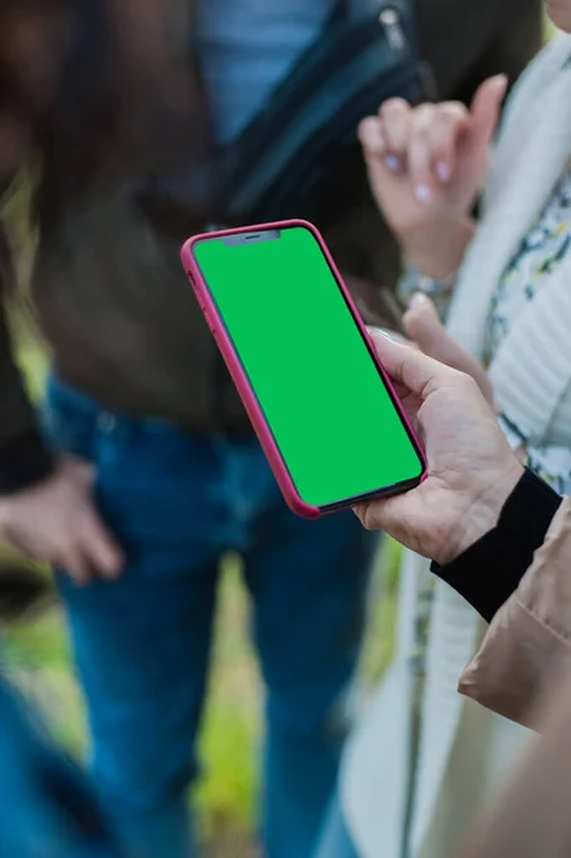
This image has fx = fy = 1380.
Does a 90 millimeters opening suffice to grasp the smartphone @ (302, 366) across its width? yes
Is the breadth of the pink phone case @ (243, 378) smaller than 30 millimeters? no
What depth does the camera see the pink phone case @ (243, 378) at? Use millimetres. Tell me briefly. Looks like 652 millimeters.
